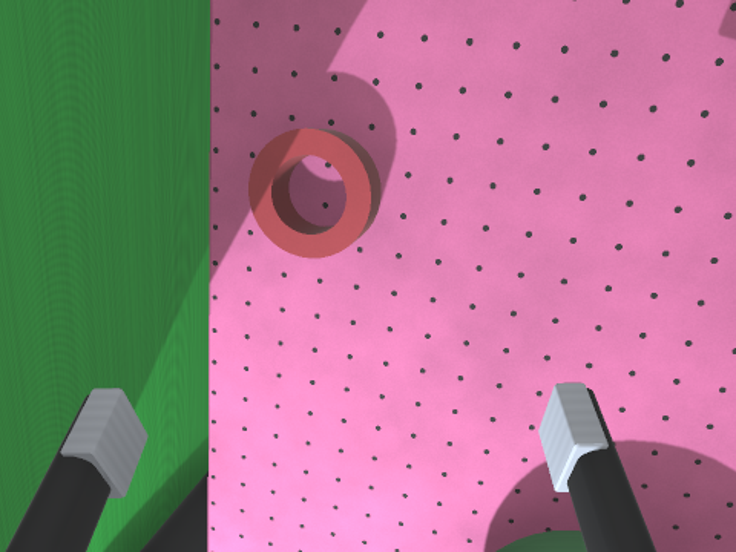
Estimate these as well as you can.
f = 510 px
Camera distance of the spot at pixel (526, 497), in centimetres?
roughly 24.0 centimetres
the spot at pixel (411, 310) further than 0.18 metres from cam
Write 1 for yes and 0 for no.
1
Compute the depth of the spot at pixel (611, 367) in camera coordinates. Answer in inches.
roughly 8.4 inches
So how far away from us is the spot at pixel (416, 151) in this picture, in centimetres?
roughly 20.9 centimetres
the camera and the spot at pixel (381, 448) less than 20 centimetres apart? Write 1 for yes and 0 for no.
0
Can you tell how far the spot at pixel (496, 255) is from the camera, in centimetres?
roughly 21.3 centimetres
